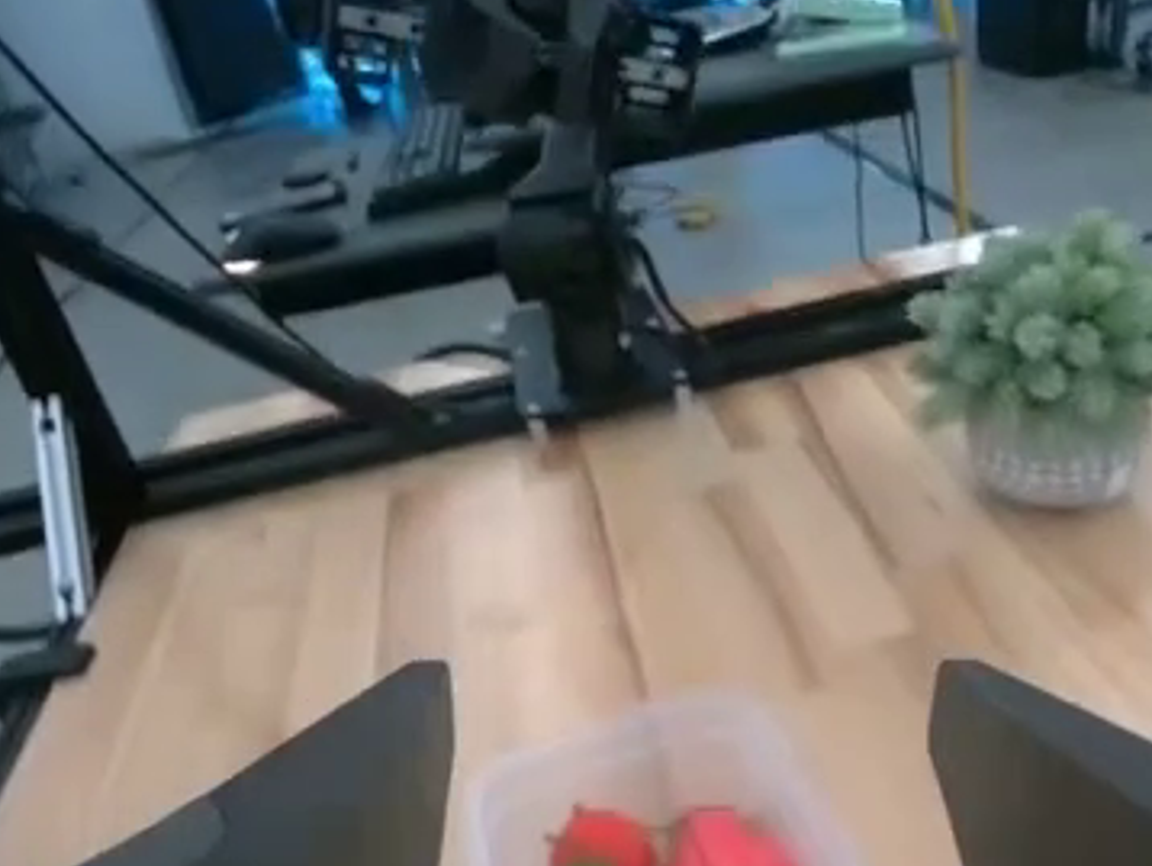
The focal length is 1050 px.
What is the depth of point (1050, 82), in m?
4.446
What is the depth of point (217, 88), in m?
4.763
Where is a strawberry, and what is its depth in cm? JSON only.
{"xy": [600, 857], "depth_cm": 38.1}
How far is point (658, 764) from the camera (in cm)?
41.5
